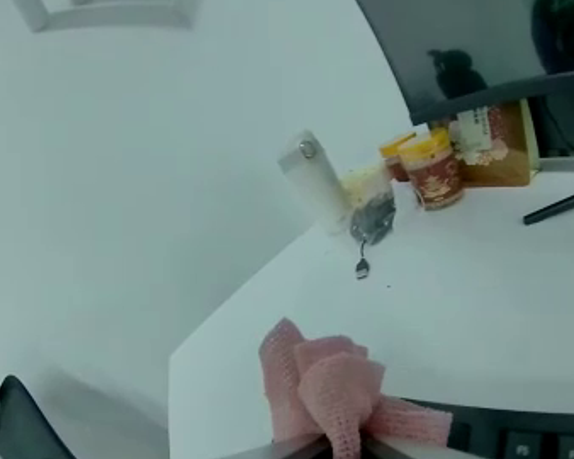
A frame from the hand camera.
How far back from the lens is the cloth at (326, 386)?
About 8 cm.
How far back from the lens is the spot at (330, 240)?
About 44 cm.
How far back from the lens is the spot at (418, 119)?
About 30 cm.
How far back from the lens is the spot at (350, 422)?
About 7 cm.
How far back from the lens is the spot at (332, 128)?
About 73 cm.
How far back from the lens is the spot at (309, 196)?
About 43 cm.
